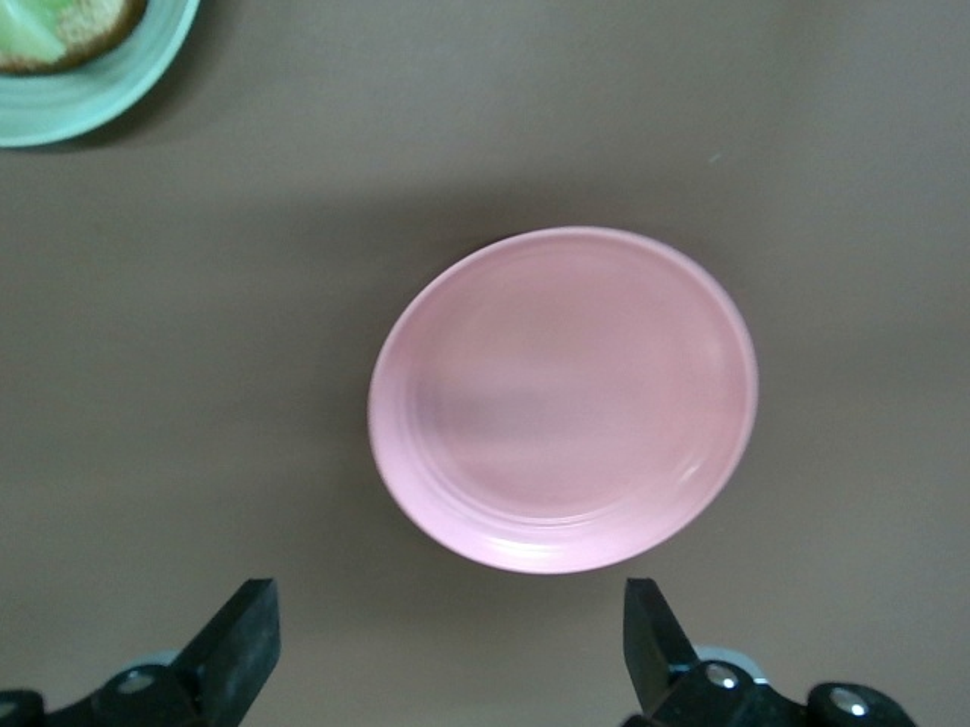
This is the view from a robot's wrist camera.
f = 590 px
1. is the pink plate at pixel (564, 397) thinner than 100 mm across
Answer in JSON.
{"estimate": false}
